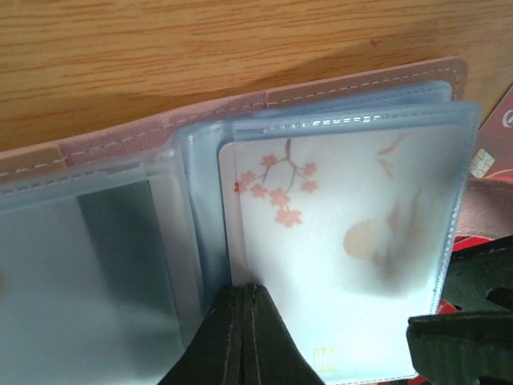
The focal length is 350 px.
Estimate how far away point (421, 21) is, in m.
0.085
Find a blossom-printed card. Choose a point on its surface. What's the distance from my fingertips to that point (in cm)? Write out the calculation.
Where the fingertips would meet: pixel (243, 304), depth: about 9.5 cm
Blossom-printed card: pixel (339, 217), depth: about 8.5 cm
Forward = object depth - fingertip depth = 8.5 - 9.5 = -1.0 cm
Right of the fingertips: about 2.3 cm
Down from the fingertips: about -2.5 cm
Distance = sqrt(forward^2 + right^2 + down^2) = sqrt((-1.0)^2 + 2.3^2 + (-2.5)^2) = 3.5 cm
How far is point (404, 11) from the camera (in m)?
0.082
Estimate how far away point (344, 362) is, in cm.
11.1
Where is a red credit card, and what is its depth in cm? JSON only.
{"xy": [501, 159], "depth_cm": 11.9}
